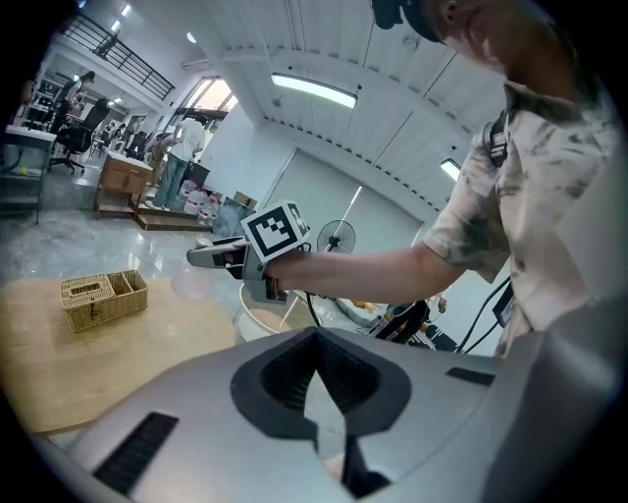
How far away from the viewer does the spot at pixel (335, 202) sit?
about 3.37m
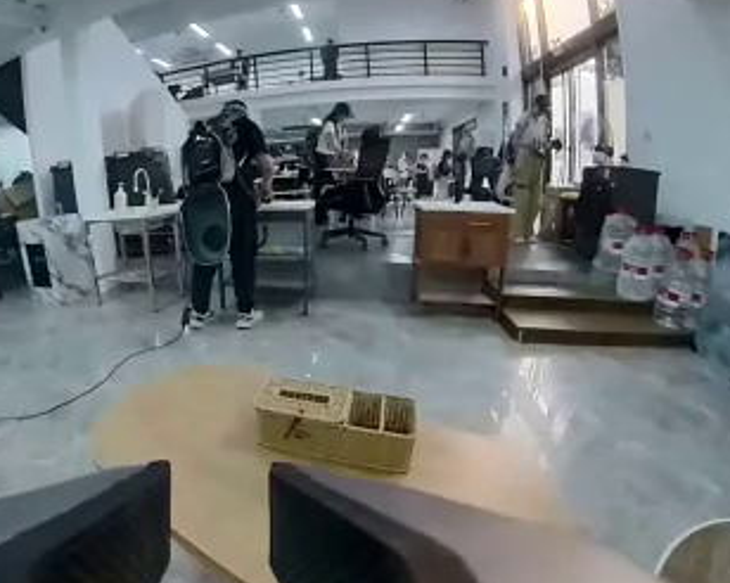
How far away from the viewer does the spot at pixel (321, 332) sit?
about 2.45m
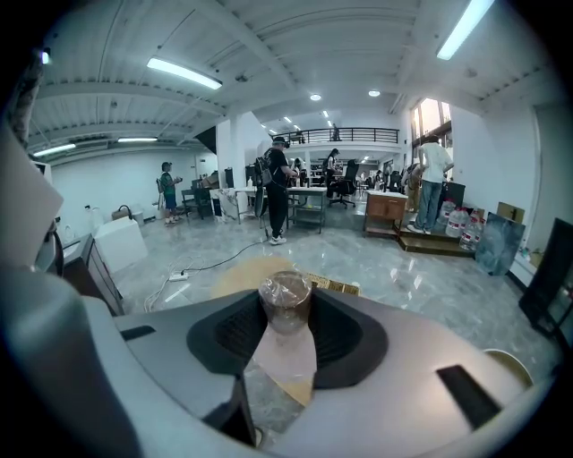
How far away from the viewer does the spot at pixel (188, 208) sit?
about 4.35m
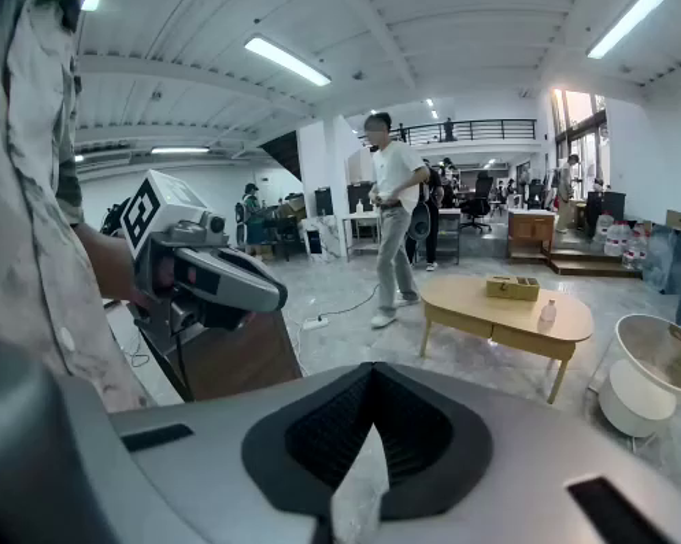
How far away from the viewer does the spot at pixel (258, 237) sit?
about 4.77m
